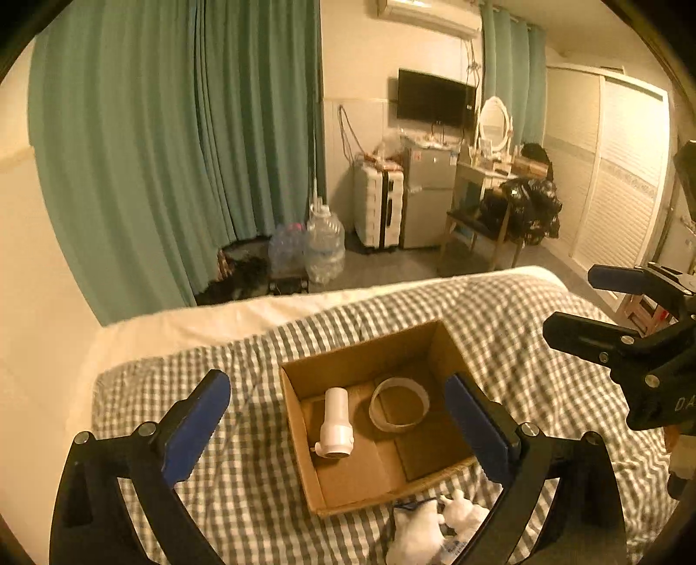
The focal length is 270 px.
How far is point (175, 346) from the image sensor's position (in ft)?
1.675

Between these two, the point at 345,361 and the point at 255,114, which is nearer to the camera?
the point at 345,361

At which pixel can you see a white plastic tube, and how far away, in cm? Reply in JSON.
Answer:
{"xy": [336, 422], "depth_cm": 32.1}

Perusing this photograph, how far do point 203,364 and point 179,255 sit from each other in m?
0.938

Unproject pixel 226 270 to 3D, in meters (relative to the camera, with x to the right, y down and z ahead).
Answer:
(-0.708, -0.175, 1.570)

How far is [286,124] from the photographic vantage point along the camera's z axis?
59.67 inches

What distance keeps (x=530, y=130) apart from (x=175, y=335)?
3.098m

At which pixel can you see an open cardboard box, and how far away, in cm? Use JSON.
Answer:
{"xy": [448, 348], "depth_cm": 32.7}

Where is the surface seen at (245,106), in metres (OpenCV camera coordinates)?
(-0.617, -1.253, 1.341)

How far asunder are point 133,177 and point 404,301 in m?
1.027

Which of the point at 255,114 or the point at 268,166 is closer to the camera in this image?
the point at 255,114

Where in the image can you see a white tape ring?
(399,404)

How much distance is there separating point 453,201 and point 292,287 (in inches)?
54.03

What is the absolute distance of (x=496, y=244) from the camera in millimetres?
1324

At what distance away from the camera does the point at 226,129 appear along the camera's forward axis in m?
1.389

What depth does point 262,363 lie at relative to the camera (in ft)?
1.346

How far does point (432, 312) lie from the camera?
1.544 feet

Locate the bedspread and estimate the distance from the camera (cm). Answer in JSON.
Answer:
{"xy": [218, 470], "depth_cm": 28.2}

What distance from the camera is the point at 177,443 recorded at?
0.212 feet

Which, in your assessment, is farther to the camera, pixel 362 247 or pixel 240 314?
pixel 362 247

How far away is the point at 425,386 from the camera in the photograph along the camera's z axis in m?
0.377
